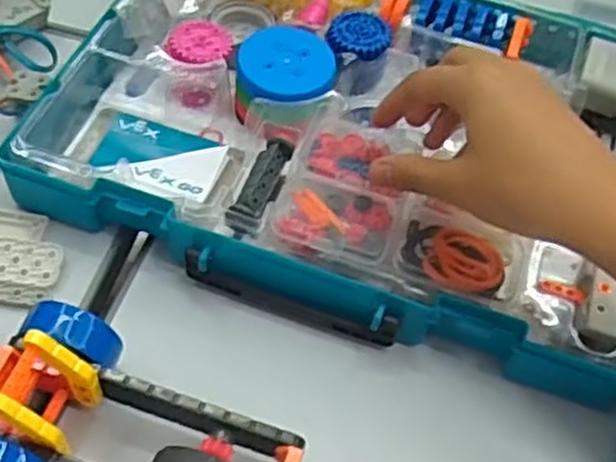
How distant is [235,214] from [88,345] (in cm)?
10.7

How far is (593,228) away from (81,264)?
10.61 inches

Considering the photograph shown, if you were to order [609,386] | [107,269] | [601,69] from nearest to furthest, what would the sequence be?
[609,386] < [107,269] < [601,69]

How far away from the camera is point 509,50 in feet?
1.666

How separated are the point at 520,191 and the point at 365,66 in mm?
194

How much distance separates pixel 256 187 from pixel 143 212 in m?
0.063

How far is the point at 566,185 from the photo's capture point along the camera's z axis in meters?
0.328

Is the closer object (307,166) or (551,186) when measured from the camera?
(551,186)

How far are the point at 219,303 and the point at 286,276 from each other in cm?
4.4

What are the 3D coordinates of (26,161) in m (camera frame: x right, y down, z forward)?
(-0.158, -0.039, 0.428)

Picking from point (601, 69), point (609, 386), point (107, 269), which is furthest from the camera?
point (601, 69)

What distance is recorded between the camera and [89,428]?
0.384 meters

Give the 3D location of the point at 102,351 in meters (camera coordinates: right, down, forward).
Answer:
(-0.100, 0.059, 0.370)

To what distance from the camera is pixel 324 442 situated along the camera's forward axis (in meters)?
0.382

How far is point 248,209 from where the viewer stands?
421mm

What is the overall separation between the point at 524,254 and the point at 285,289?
0.130 m

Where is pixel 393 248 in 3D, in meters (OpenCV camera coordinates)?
(0.046, 0.009, 0.415)

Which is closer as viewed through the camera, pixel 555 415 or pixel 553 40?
pixel 555 415

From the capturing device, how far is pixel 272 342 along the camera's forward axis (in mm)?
417

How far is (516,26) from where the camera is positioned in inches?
20.45

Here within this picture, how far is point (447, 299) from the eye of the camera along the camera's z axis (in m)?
0.391

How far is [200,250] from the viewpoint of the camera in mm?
412

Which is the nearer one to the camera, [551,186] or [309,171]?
[551,186]
